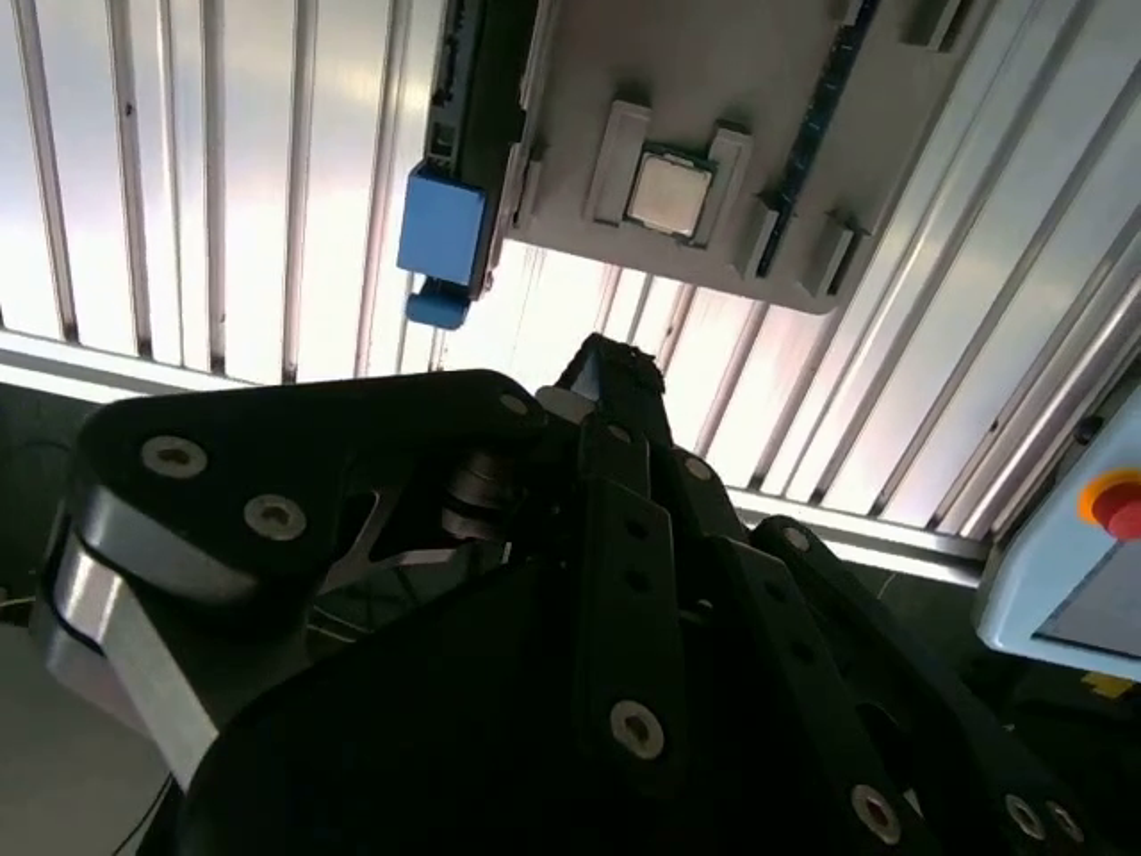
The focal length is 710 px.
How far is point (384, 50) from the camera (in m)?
0.310
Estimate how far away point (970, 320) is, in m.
0.370
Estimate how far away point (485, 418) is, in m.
0.106
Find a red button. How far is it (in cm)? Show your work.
Pixel: (1118, 507)
Endpoints: (1116, 485), (1116, 537)
Size in the image = 537 − 485 = 52 px
Actual size ≈ 2.7 cm
Distance = focal length × actual size / size in the image = 710 × 2.7 / 52 = 36.9 cm
